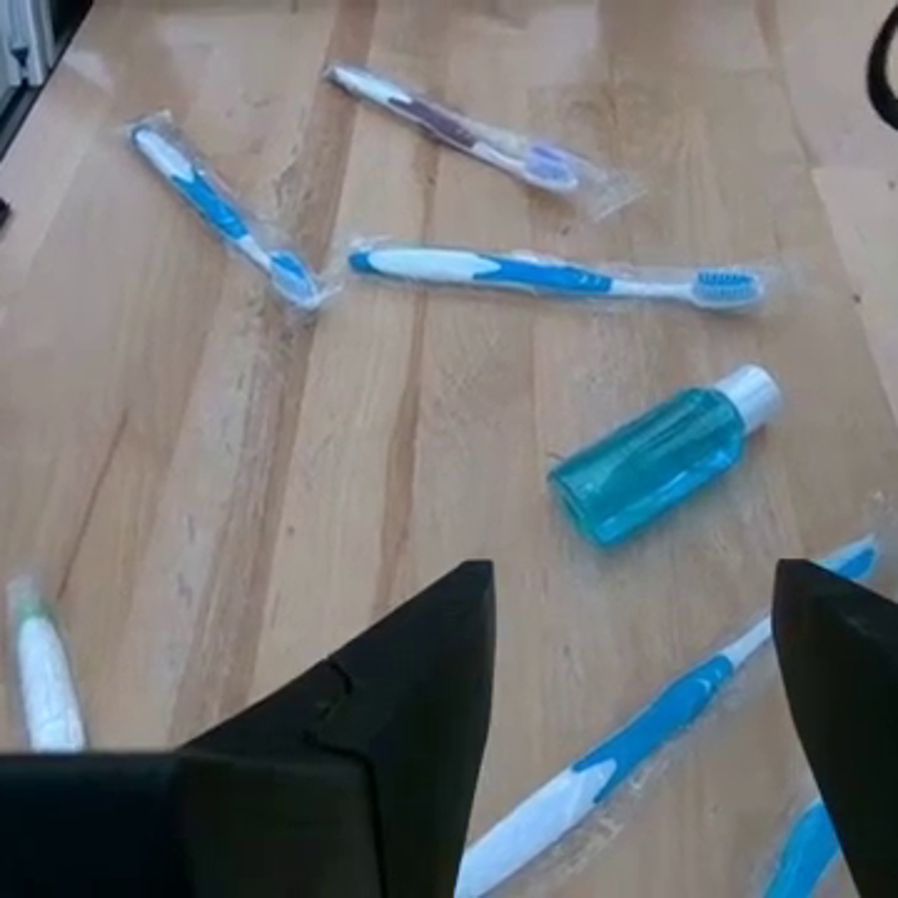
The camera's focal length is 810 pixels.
The gripper's vertical error to the blue-and-white toothbrush at pixel x=158, y=140, expressed in its own frame, is 6 cm up.
The gripper's vertical error to the blue handle at pixel x=679, y=707, expressed in its own frame, is 10 cm down.
The picture puts the blue-and-white toothbrush at pixel x=158, y=140 at a depth of 41 cm.
The along-axis distance from the fingertips to the white cap works out to 19 cm.
The camera is separated from the blue handle at pixel x=679, y=707 by 25 cm.
